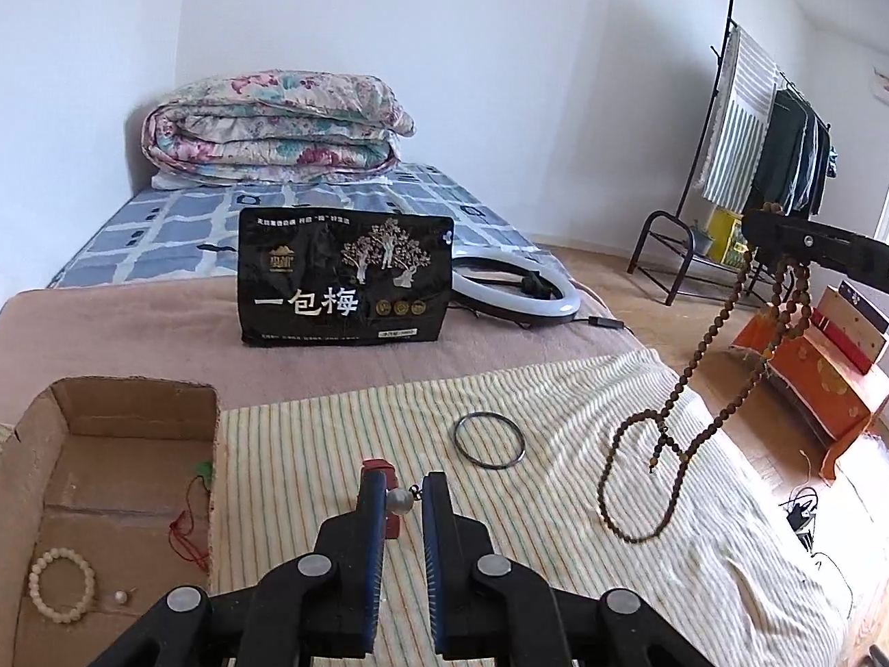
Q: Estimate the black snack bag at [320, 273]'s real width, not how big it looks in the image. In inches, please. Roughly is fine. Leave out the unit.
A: 6
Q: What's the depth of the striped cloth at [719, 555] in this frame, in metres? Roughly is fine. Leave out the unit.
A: 0.30
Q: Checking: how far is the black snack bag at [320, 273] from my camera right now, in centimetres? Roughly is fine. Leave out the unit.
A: 43
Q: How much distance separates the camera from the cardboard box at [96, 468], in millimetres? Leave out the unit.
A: 274
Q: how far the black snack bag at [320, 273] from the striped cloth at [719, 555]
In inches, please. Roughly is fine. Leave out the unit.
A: 20
